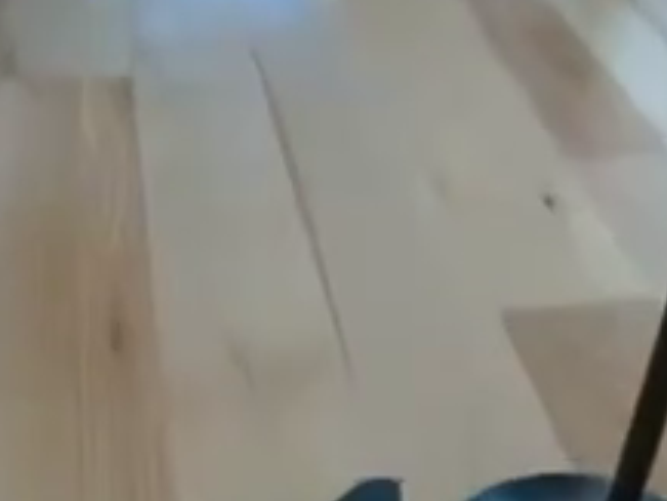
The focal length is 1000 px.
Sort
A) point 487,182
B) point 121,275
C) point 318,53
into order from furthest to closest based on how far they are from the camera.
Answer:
point 318,53 → point 487,182 → point 121,275

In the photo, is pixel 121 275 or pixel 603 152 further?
pixel 603 152

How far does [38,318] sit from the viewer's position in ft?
0.877

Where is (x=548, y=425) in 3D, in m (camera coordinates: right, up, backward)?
(0.053, -0.043, -0.236)

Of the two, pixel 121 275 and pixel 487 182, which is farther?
pixel 487 182

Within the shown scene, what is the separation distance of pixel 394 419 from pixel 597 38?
24.7cm

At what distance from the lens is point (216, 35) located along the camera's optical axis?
1.342 ft

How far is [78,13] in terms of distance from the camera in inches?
16.48

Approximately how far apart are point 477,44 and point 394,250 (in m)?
0.151

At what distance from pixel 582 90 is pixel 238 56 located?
13.2 cm

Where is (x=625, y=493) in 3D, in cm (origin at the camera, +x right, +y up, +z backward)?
(4.9, -4.1, -16.0)

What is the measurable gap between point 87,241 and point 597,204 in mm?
156

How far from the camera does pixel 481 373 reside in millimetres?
252

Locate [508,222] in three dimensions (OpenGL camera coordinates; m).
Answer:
(0.055, 0.008, -0.308)

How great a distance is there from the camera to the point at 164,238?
29.7 cm

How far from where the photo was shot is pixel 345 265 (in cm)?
28.8

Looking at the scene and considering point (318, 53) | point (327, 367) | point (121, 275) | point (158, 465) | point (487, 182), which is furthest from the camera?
point (318, 53)

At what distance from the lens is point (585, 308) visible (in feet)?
0.900

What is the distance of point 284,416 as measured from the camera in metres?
0.239

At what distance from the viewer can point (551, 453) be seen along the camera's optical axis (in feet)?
0.753

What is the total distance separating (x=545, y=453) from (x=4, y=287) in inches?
5.85

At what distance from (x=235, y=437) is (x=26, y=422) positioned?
47 millimetres

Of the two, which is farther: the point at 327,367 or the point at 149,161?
the point at 149,161
